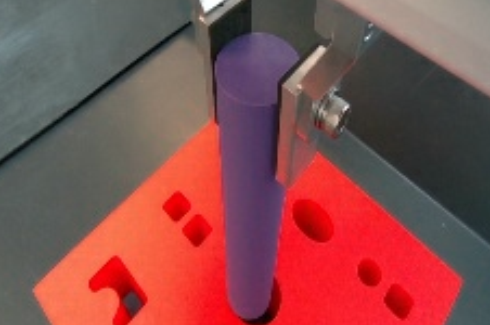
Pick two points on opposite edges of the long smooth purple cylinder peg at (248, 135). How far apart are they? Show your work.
Physical size ≈ 13.8 cm
Edge pixels: (232, 305), (259, 33)
Size in the image = sqrt((259 - 232)^2 + (305 - 33)^2) = 273 px
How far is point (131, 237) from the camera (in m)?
0.264
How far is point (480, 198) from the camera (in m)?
0.312
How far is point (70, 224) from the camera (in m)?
0.317
